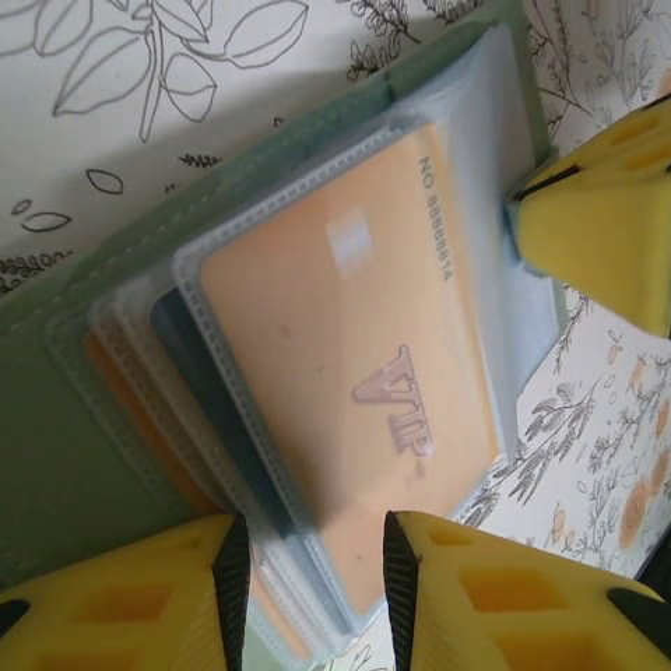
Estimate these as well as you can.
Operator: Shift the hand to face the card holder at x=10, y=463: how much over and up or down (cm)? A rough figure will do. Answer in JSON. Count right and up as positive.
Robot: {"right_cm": -4, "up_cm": 2}
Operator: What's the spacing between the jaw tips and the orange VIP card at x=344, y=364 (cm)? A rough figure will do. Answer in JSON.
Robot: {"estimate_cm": 3}
